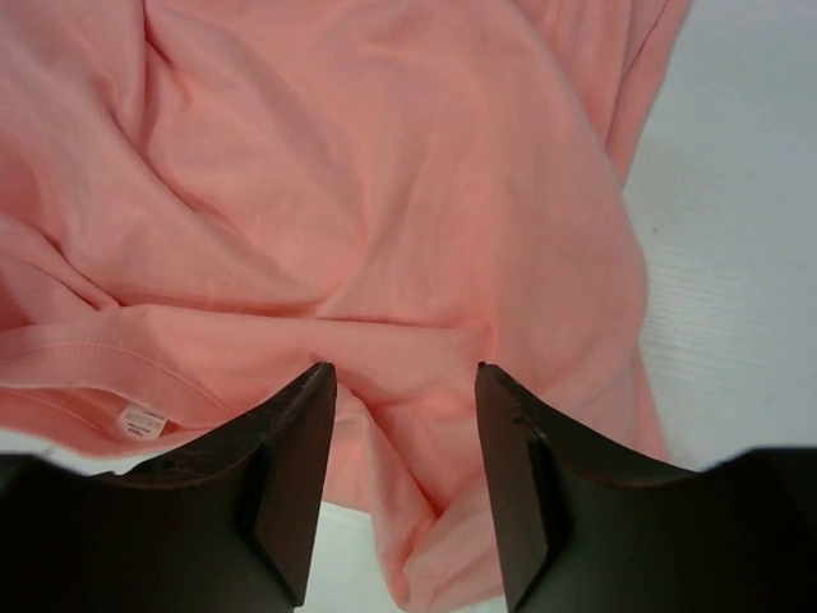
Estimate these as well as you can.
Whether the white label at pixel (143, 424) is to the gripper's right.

No

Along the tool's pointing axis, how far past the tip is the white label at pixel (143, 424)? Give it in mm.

About 32 mm

